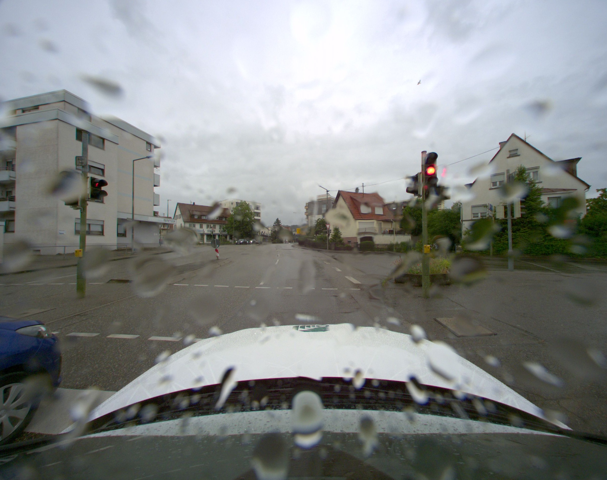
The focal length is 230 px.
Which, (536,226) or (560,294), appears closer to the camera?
(560,294)

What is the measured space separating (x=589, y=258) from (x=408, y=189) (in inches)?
791

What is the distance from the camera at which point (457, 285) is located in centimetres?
648

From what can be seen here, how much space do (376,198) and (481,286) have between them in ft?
111

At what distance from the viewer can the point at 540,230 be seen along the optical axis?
1770 centimetres

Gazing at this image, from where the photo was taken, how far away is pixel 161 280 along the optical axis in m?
7.59

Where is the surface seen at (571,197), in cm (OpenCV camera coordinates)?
(2157, -333, 1858)

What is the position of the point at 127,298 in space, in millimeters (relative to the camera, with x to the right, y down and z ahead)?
(-4586, 1495, 5767)

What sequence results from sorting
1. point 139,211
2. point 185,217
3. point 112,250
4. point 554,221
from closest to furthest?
point 554,221, point 112,250, point 139,211, point 185,217

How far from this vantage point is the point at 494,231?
19763mm

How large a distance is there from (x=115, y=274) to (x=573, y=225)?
2871 centimetres

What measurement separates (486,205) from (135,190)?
40031 millimetres

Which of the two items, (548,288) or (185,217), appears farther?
(185,217)

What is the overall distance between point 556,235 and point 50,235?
143 ft

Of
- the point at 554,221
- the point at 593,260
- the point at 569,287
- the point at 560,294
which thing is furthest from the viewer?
the point at 554,221

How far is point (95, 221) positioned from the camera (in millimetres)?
22883

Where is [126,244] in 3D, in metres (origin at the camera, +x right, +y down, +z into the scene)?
(-22.07, 0.73, 27.59)

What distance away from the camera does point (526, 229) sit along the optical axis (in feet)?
59.6

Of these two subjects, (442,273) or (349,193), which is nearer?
(442,273)

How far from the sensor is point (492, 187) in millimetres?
21933

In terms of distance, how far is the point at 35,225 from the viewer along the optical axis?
20.5 metres

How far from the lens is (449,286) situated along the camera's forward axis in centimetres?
641

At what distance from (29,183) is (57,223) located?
5083 millimetres
